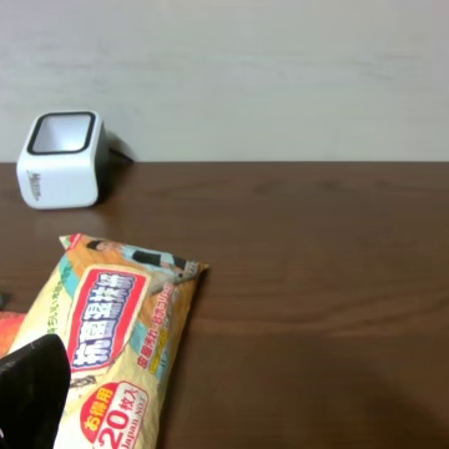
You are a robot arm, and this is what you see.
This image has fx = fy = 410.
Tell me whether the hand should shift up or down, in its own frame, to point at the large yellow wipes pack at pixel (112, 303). Shift down.
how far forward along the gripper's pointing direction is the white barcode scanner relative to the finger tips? Approximately 37.7cm.
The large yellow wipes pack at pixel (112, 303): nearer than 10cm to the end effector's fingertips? Nope.
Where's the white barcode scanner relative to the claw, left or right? Left, I think.
